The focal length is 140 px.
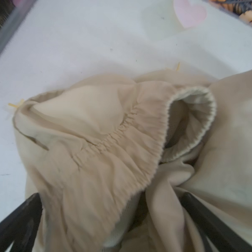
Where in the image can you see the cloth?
[90,140]

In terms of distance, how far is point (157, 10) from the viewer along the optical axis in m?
0.202

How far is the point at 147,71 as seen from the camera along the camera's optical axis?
0.610 ft

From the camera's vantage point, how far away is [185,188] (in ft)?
0.320

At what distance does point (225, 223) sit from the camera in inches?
3.00

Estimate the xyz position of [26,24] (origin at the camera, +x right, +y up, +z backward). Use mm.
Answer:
(-123, 118, -161)

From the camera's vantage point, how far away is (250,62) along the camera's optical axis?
22.1 cm

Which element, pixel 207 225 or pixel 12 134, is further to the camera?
pixel 12 134

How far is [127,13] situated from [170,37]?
6.7 cm

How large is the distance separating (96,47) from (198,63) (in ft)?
0.458

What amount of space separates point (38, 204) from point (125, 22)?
0.212 m

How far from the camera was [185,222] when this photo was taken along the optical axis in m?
0.085

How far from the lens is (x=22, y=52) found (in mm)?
156

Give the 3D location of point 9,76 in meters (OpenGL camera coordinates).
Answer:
(-0.135, 0.053, -0.149)

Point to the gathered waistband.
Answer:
(133, 122)

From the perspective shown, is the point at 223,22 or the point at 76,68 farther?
the point at 223,22

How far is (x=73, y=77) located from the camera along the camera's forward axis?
165 millimetres

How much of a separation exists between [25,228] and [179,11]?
281 mm

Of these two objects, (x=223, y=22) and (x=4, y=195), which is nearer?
(x=4, y=195)
